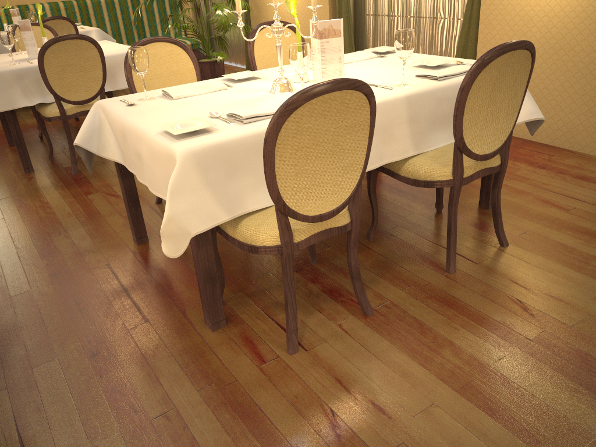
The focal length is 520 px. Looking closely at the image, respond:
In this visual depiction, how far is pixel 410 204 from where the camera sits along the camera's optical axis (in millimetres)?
2933

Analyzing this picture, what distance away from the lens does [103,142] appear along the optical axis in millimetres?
2340

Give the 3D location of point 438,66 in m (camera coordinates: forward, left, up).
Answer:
(2.59, -0.70, 0.79)

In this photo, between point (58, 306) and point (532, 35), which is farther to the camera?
point (532, 35)

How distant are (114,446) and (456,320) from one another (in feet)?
4.17

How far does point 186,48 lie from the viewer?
298 centimetres

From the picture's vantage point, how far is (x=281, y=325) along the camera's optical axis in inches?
79.8

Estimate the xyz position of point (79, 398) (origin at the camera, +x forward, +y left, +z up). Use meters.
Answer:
(1.75, 0.74, -0.59)

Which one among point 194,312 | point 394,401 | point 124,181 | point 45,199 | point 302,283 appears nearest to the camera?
point 394,401

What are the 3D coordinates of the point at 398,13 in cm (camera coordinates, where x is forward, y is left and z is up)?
(467, -91, 191)

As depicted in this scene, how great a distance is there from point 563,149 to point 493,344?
2.24 metres

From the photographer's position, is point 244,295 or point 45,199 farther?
point 45,199

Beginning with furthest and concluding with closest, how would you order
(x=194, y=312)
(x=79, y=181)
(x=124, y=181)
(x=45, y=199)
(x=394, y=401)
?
1. (x=79, y=181)
2. (x=45, y=199)
3. (x=124, y=181)
4. (x=194, y=312)
5. (x=394, y=401)

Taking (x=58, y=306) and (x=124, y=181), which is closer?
(x=58, y=306)

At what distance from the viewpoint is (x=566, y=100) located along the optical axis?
344 cm

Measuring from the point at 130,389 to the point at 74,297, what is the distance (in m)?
0.73

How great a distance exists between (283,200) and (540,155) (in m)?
2.51

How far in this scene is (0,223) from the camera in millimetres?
3092

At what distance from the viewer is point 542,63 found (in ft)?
11.5

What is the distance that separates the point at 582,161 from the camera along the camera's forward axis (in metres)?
3.32

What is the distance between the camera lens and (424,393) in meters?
1.66

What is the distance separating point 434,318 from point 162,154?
3.89 ft

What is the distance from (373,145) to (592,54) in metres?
2.03
